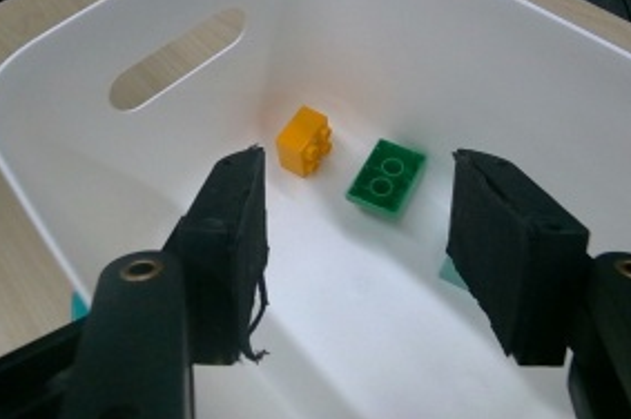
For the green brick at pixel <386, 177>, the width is 3.0 centimeters.
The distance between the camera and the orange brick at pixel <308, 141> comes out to 29.3 centimeters.
